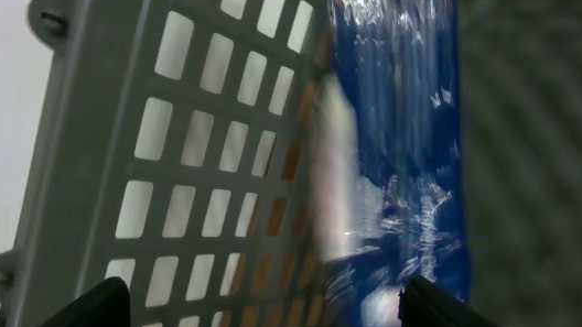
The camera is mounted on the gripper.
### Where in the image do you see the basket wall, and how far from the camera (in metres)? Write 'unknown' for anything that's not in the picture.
[178, 160], 0.161 m

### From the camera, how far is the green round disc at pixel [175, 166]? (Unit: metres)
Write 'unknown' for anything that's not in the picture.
unknown

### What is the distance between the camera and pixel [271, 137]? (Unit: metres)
0.199 m.

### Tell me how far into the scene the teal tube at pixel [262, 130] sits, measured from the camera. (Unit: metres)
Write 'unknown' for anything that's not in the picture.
unknown

